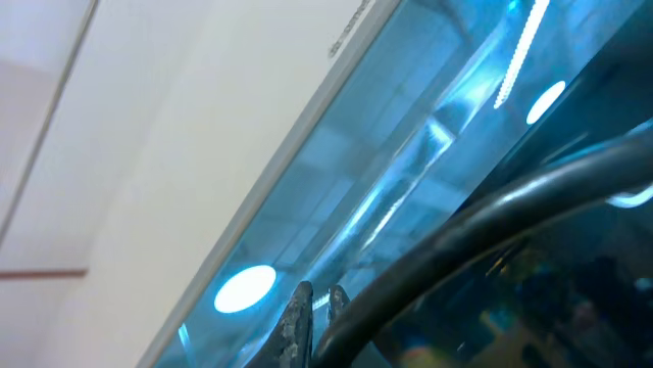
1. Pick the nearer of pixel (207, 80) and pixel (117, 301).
pixel (207, 80)
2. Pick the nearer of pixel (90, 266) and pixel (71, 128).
pixel (71, 128)
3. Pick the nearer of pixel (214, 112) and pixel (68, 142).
pixel (214, 112)
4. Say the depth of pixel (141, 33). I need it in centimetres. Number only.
57.6
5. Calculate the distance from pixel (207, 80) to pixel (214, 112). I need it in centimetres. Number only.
5.8
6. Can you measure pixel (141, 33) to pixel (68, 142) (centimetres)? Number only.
27.5
